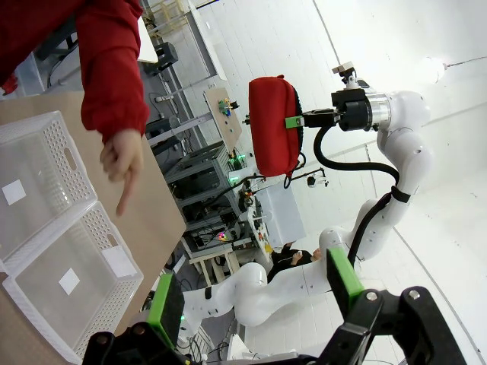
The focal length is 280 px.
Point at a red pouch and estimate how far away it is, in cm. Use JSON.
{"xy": [272, 96], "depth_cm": 52.7}
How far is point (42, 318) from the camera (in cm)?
30.3
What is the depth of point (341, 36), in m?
3.325
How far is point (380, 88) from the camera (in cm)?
350.9
